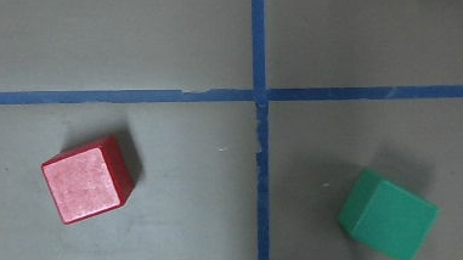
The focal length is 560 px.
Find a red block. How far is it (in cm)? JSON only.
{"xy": [88, 177], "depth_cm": 41.2}
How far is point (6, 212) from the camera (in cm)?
46.8
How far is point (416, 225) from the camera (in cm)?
41.1
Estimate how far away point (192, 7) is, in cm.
44.2
